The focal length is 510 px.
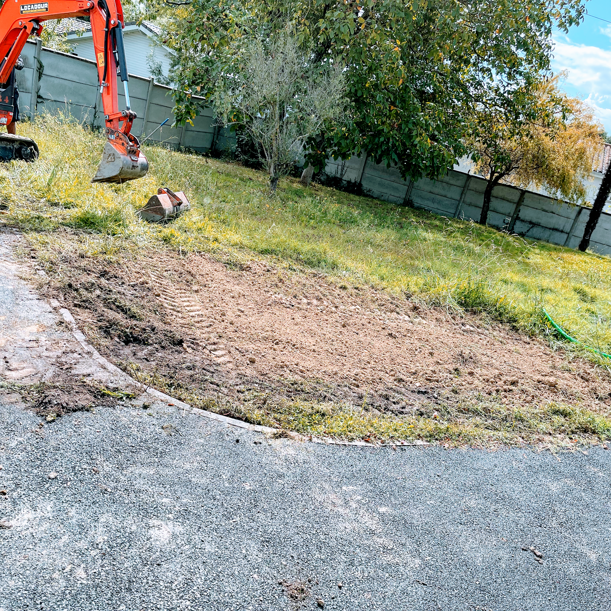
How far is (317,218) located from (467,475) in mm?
7729

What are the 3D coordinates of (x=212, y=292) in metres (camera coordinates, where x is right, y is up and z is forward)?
(-1.04, 0.15, 5.76)

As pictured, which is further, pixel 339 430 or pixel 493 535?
pixel 339 430

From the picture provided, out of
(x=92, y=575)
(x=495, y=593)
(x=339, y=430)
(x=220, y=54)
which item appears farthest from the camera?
(x=220, y=54)

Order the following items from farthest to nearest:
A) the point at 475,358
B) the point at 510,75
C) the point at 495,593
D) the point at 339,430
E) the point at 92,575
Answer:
the point at 510,75, the point at 475,358, the point at 339,430, the point at 495,593, the point at 92,575

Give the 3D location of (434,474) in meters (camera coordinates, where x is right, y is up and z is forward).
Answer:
(0.95, -1.25, 3.81)

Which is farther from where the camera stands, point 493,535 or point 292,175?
point 292,175

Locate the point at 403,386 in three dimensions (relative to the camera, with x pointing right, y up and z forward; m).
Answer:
(0.94, -0.78, 4.94)

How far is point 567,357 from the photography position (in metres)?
6.78

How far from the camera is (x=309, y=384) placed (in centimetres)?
448

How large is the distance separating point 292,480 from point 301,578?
74 cm

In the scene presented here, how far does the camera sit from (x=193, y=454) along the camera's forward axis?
3.29 metres

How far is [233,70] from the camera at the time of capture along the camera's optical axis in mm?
12234

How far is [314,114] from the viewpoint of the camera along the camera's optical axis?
11.6m

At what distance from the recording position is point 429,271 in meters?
8.66

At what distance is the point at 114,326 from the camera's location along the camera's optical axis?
447cm

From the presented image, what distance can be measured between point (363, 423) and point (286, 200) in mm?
8633

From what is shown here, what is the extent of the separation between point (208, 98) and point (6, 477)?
1227cm

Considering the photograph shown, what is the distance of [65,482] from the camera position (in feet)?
9.12

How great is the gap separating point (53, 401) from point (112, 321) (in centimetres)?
128

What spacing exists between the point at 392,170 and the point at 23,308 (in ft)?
49.7

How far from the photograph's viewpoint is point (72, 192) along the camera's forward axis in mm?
6957

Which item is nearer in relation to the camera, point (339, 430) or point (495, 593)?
point (495, 593)
